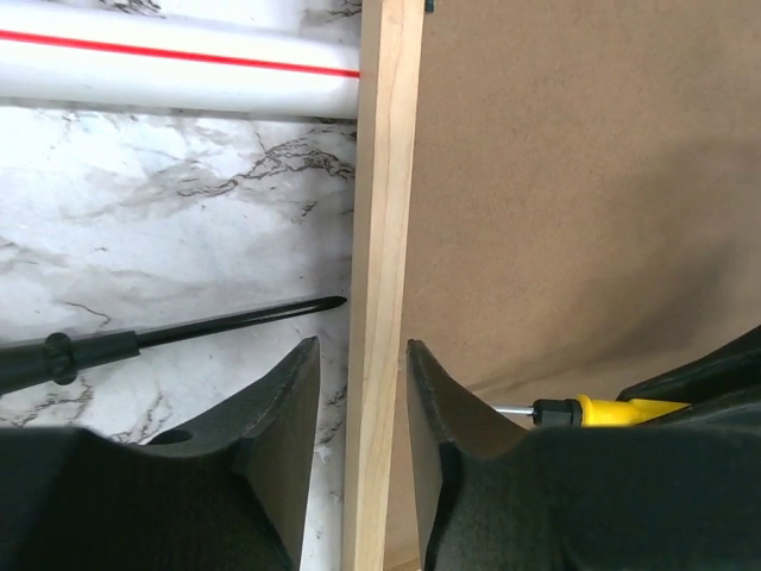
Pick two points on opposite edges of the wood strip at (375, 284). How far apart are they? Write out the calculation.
Physical span ~ 1.8 cm
Edge pixels: (353, 283), (402, 286)
Span in pixels = sqrt((402 - 353)**2 + (286 - 283)**2) = 49 px
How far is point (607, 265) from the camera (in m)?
0.241
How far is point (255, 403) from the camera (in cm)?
9.2
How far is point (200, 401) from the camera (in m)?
0.185
